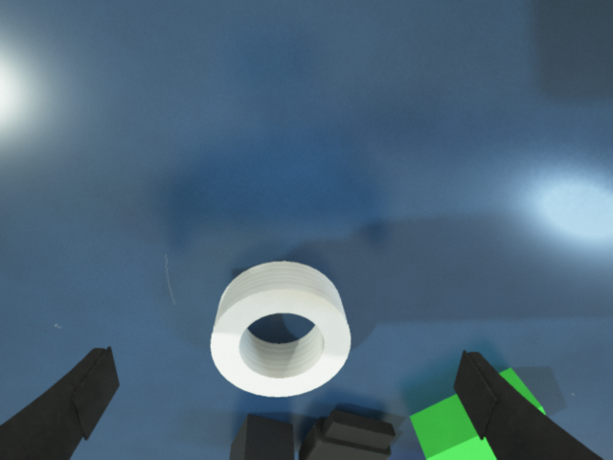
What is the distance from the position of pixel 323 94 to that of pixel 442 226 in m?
0.068

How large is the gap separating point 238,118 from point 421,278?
9.6cm

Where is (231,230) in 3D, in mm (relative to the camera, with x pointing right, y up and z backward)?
(-28, 0, -128)

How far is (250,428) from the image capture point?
16.2 centimetres

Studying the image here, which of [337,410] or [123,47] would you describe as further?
[337,410]

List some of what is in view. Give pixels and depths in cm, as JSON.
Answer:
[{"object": "block", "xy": [262, 440], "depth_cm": 16.0}, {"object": "plug", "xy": [348, 439], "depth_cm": 16.8}]

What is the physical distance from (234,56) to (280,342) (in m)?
0.113

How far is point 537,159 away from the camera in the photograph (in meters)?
0.126

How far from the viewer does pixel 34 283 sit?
13.0 centimetres

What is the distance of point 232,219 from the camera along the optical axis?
126mm

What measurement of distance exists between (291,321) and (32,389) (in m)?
0.119

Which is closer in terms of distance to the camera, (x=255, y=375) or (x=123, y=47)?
(x=123, y=47)

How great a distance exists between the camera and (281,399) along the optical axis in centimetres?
16.7

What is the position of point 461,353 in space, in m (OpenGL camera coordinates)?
(0.074, -0.059, -0.164)

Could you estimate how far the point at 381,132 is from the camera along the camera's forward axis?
0.117 metres

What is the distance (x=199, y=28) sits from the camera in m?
0.100

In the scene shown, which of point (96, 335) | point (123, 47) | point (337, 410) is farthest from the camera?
point (337, 410)

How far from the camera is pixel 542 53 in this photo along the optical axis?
11.1cm
